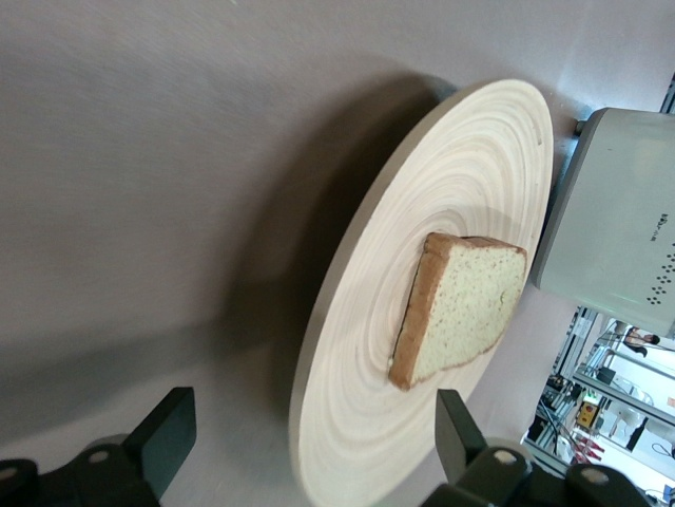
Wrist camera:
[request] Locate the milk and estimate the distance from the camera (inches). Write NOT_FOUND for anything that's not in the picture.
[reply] NOT_FOUND
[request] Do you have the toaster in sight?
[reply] Yep.
